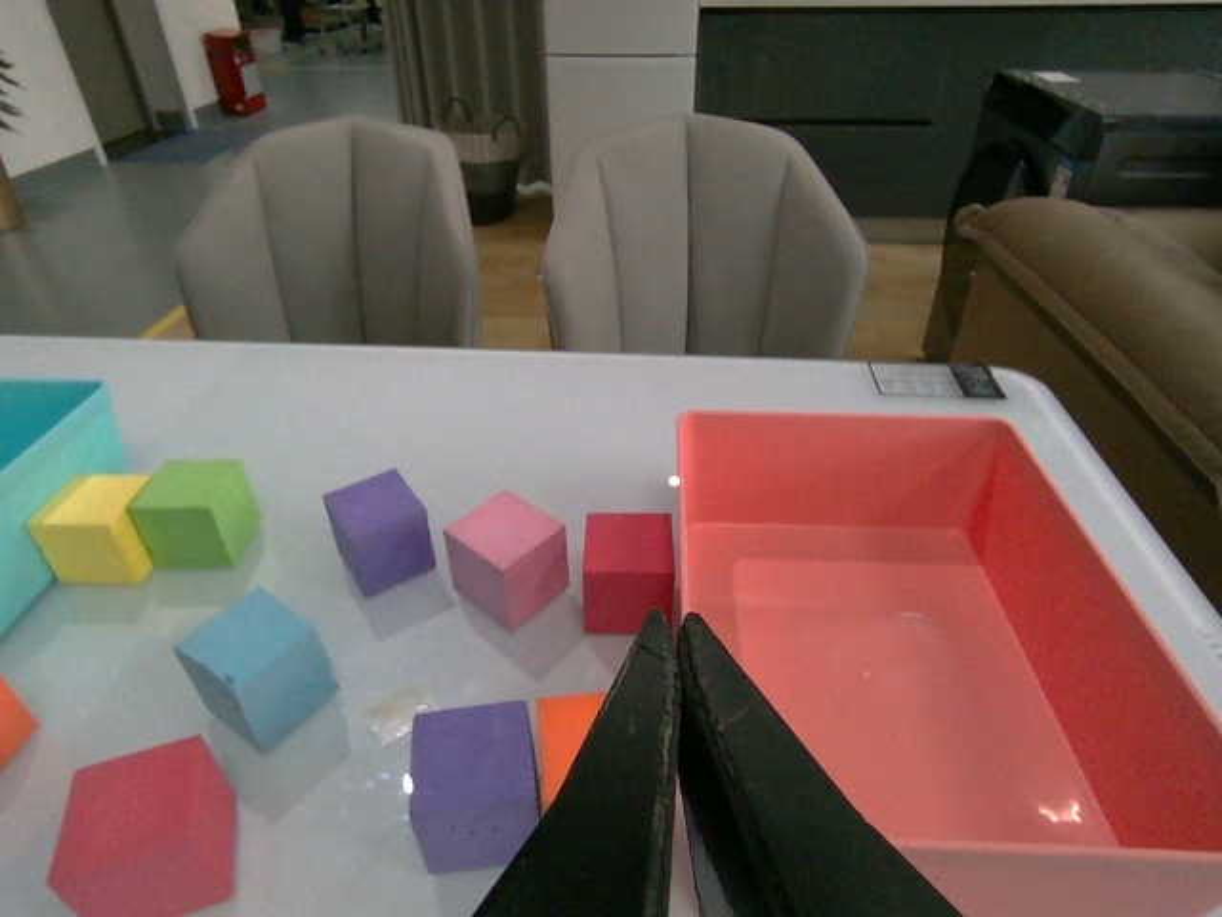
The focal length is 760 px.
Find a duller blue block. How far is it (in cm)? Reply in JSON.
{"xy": [256, 663], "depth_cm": 42.5}
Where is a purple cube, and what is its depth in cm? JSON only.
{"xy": [472, 807], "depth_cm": 35.9}
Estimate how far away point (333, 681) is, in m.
0.477
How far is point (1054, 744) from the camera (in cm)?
45.2
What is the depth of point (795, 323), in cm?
111.6
